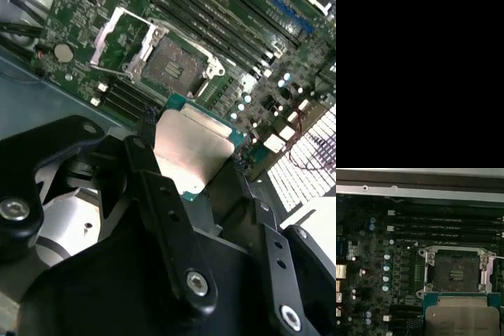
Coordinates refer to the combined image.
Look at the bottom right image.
How far is pixel (434, 206) from the cpu @ (462, 332) in millimeters? Digits only.
Answer:
223
How far is pixel (343, 280) from pixel (425, 184) in millimeters? Digits only.
Answer:
199
How far is pixel (477, 250) from pixel (496, 317) in millimeters? Digits only.
Answer:
203
How far is pixel (444, 330) from pixel (368, 290) in millimeters? Digits only.
Answer:
227
How much distance separates the camera from pixel (368, 290) in millimeters? Digits only.
Answer:
367
Let me know the depth of the cpu @ (462, 332). (Unit: millimeters) Digits only.
Answer:
154
